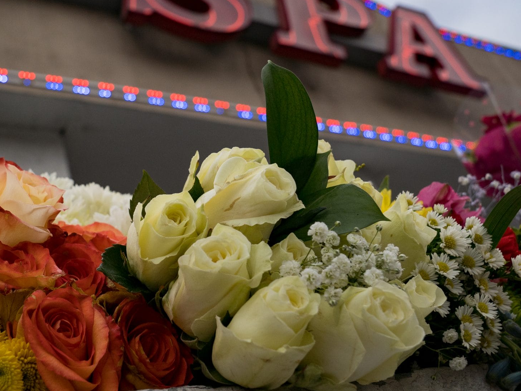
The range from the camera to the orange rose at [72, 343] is 12 inches.
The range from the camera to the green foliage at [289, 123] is 15 inches.
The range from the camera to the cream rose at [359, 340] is 12 inches.
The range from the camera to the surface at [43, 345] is 12 inches.
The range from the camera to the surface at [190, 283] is 12 inches.
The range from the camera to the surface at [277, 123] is 15 inches.
